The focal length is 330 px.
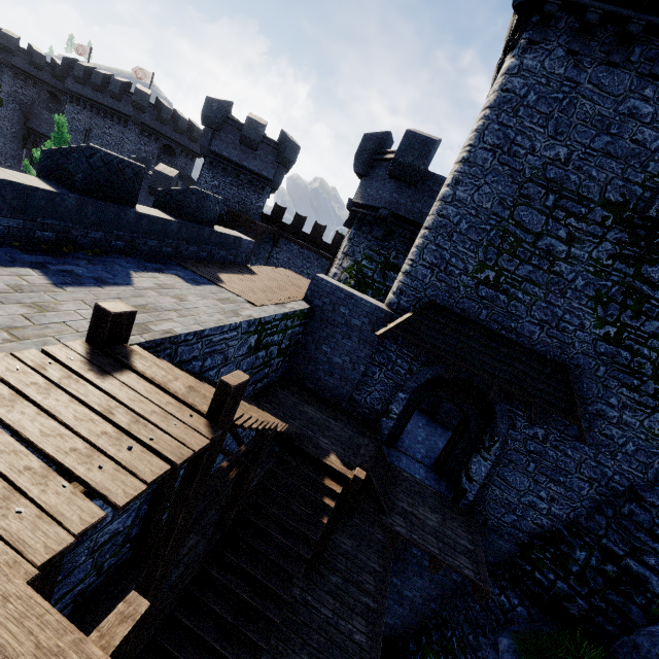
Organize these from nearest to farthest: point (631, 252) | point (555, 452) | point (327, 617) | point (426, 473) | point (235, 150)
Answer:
point (327, 617) < point (631, 252) < point (555, 452) < point (426, 473) < point (235, 150)

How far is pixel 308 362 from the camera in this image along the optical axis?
1180 cm

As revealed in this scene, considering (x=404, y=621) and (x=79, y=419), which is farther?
(x=404, y=621)

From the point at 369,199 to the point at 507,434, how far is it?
11.6m

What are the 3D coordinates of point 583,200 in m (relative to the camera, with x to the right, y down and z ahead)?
(6.90, -3.51, 8.96)

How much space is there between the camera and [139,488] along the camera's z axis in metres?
2.40

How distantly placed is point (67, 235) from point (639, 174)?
13524 mm

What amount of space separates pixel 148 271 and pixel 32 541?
6.61m

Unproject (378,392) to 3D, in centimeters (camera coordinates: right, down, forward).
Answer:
(168, 218, 1133)

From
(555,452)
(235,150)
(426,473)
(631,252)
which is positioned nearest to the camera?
(631,252)

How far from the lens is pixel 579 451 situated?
9.82m

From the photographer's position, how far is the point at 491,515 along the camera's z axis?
10805 millimetres

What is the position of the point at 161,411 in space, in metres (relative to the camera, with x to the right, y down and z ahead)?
(-1.65, 0.80, 3.22)

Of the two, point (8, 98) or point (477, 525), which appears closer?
point (477, 525)

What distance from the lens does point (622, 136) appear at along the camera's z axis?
28.0 feet

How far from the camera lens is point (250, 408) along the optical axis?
561 cm

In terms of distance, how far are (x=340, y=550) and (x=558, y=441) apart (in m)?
7.41

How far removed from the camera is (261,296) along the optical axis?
950cm

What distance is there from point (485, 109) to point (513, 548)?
44.4 feet

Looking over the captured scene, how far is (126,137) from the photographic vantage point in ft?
115

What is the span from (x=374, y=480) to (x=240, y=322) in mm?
5626

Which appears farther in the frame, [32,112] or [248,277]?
[32,112]

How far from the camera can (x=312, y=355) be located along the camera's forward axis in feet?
38.4
